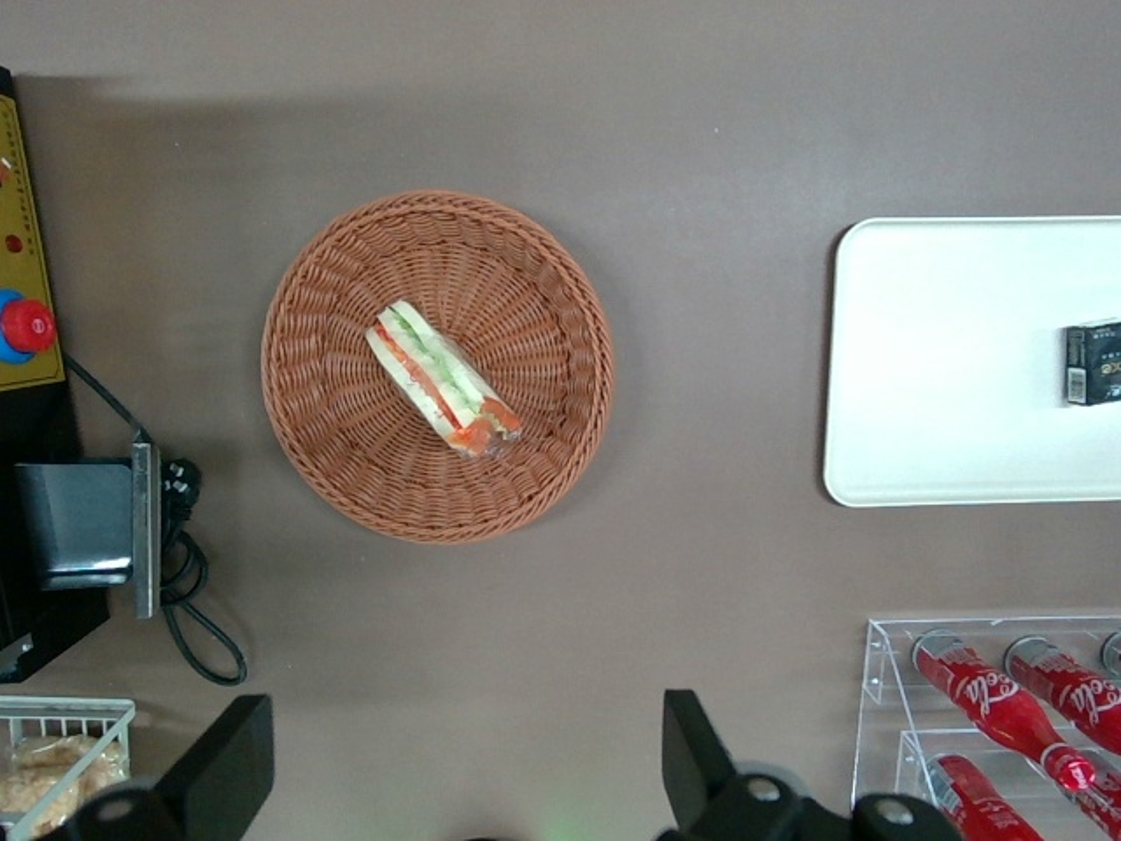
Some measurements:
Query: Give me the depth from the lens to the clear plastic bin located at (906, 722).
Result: 70.3cm.
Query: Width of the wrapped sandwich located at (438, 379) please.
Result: 5.1cm.
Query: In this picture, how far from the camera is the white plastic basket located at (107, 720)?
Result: 66.8cm.
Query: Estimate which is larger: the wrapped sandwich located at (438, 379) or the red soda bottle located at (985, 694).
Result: The red soda bottle.
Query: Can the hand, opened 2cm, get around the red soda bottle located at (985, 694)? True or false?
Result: False.
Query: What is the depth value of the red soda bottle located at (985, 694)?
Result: 58.7cm.
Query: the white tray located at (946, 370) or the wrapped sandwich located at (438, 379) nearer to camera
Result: The wrapped sandwich.
